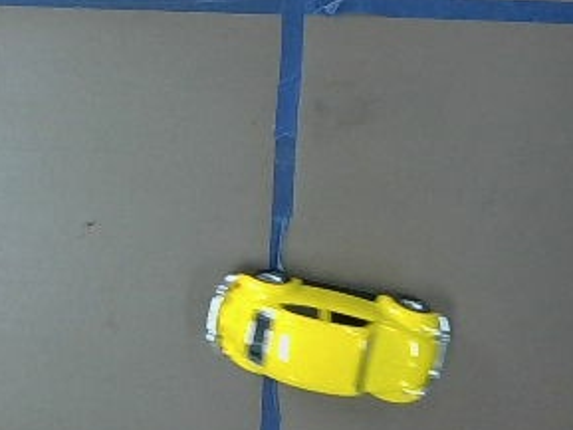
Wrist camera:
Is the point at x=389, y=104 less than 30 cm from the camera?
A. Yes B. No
B
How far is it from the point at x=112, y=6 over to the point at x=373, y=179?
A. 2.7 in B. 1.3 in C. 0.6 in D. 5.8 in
D
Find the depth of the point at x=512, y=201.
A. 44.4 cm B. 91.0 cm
A
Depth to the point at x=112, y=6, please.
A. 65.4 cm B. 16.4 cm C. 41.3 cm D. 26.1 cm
C
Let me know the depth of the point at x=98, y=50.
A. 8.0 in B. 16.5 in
B
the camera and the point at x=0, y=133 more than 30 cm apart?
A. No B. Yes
B
